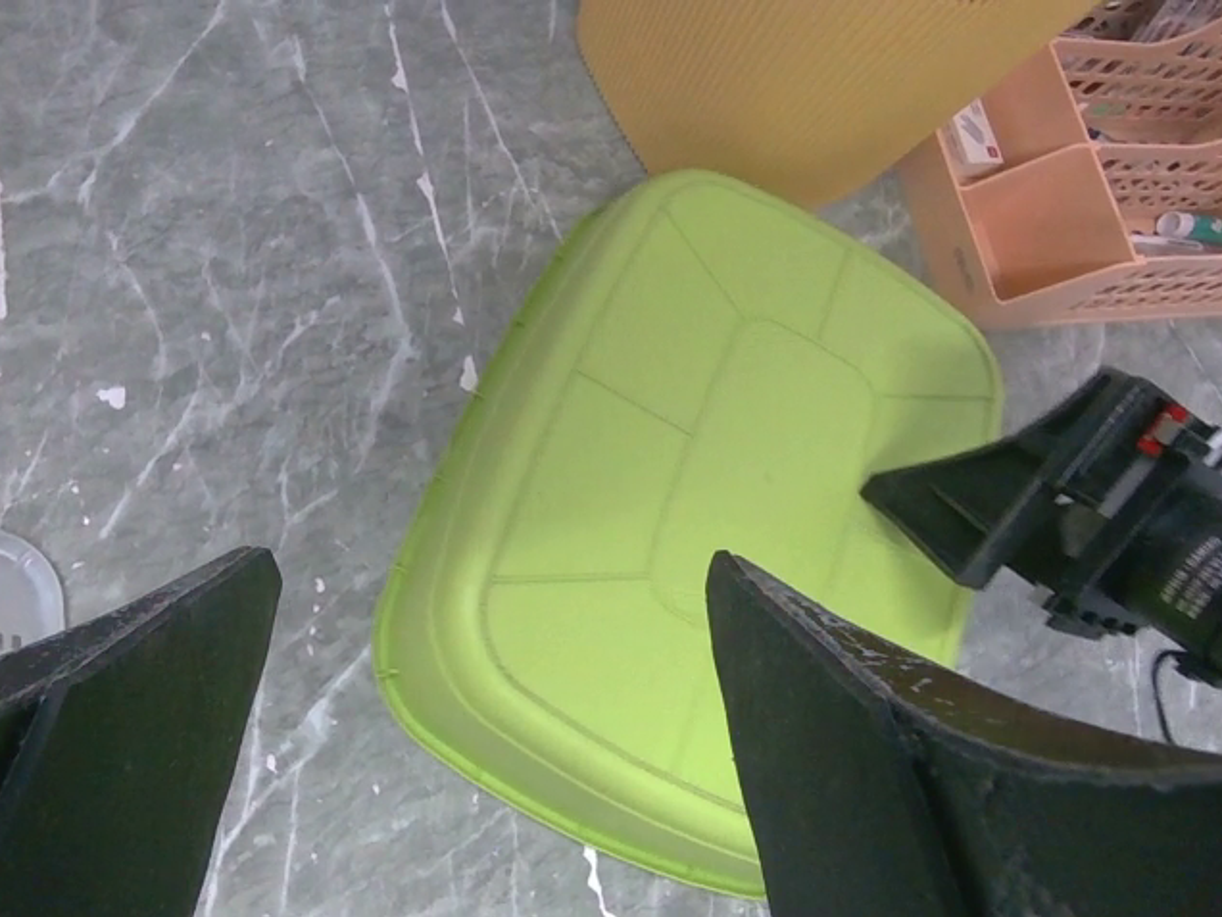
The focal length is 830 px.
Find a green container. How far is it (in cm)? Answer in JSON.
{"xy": [731, 366], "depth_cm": 40.9}
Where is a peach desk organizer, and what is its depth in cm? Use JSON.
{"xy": [1211, 104], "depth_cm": 64.2}
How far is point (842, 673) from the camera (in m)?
0.09
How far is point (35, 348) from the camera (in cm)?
39.9
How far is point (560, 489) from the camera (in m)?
0.37
